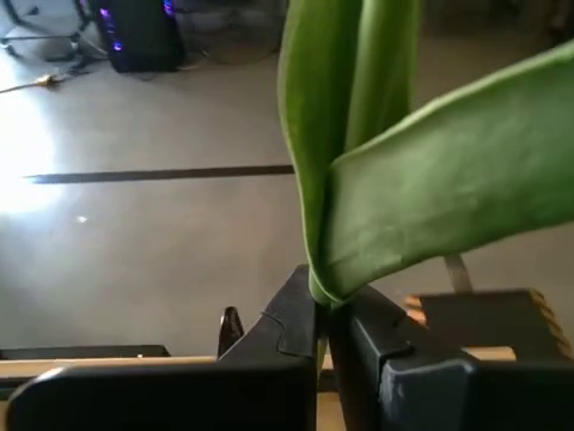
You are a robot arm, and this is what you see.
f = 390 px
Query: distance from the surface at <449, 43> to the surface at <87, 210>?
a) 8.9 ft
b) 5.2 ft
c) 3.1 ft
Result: a)
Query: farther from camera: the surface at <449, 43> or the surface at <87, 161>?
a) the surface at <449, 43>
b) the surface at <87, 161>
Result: a)
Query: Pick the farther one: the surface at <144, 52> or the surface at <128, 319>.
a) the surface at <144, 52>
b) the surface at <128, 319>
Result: a)
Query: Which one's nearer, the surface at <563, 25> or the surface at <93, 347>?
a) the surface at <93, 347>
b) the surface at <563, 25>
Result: a)
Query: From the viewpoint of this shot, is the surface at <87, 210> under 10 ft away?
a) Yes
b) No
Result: a)
